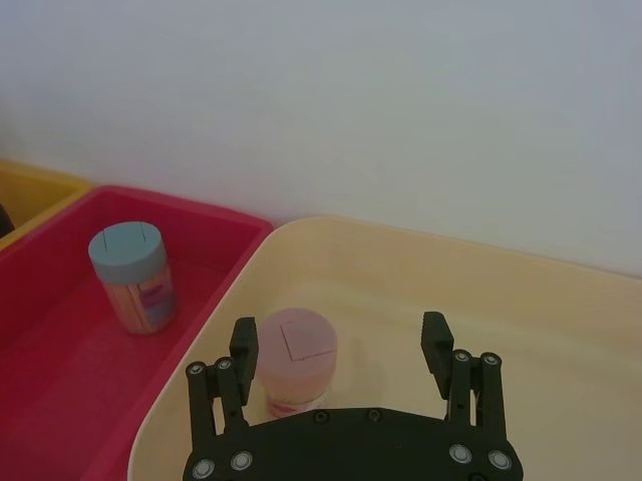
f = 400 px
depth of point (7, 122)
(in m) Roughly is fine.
0.36 meters
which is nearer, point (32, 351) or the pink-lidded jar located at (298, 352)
The pink-lidded jar located at (298, 352)
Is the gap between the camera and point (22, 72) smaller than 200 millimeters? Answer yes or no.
No
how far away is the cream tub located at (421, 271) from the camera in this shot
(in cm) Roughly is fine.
33 centimeters
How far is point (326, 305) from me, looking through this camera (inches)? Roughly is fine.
14 inches
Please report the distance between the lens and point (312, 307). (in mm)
348 millimeters
